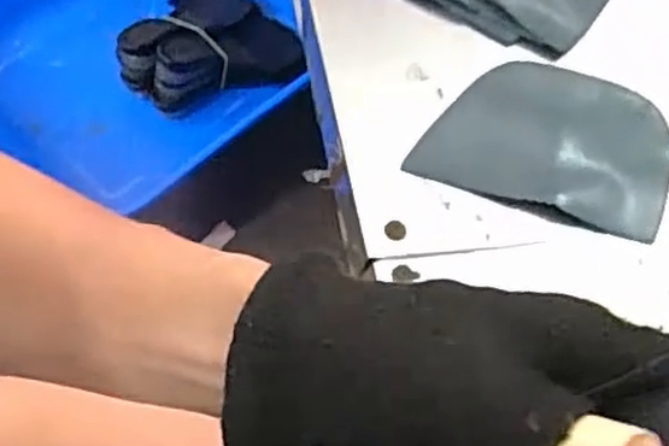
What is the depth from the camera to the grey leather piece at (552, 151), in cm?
40.8
